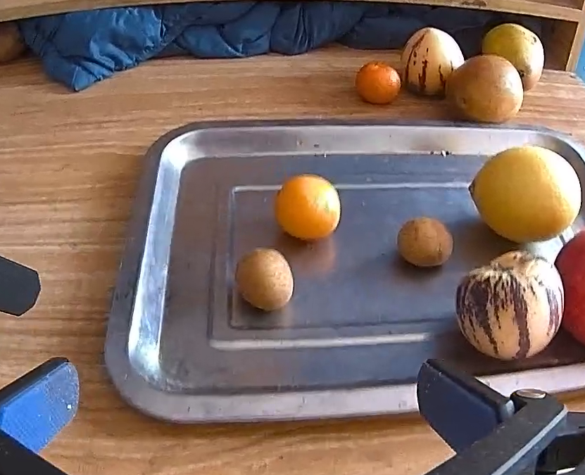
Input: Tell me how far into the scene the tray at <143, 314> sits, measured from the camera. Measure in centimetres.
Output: 23.8 cm
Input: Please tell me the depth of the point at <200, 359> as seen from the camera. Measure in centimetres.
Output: 23.4 cm
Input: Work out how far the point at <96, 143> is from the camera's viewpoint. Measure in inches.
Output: 13.6 in
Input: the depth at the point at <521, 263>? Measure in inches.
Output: 8.7 in
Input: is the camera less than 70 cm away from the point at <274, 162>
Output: yes
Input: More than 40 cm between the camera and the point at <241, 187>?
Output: no
